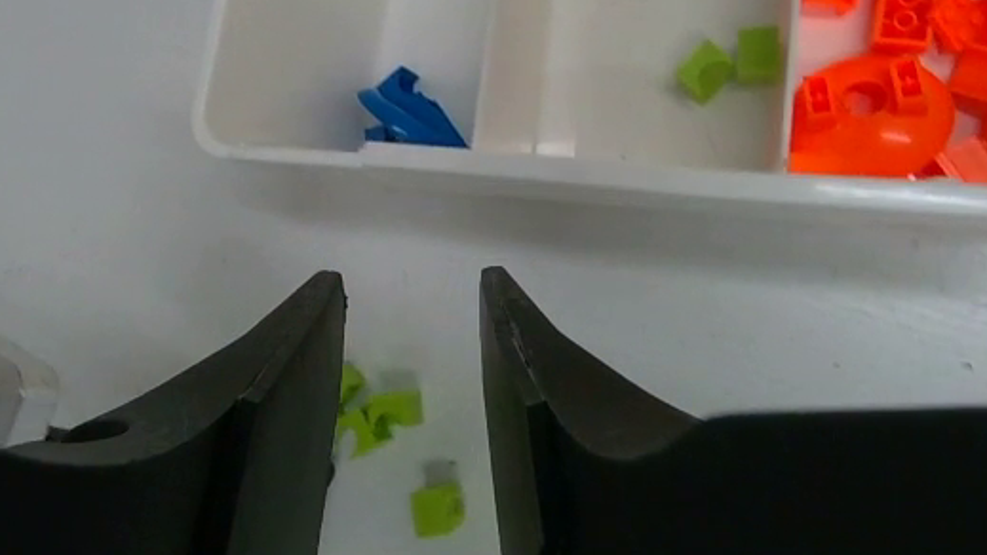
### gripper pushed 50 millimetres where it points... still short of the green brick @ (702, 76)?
Yes.

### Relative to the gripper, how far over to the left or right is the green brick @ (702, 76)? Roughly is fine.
It comes to 10 centimetres to the right.

